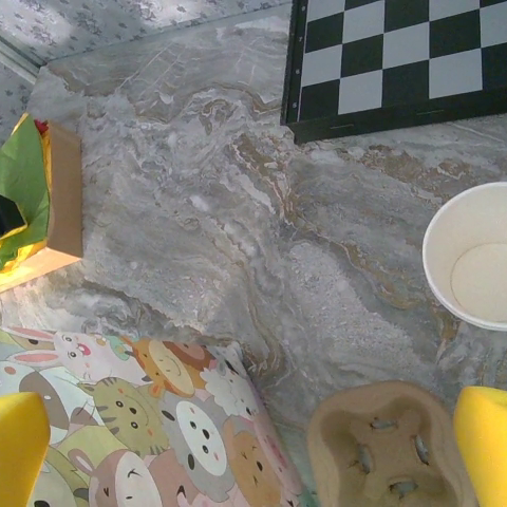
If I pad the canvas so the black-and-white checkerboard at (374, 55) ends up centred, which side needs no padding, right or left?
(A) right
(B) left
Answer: (B) left
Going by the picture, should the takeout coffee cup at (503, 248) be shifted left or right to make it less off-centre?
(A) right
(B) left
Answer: (B) left
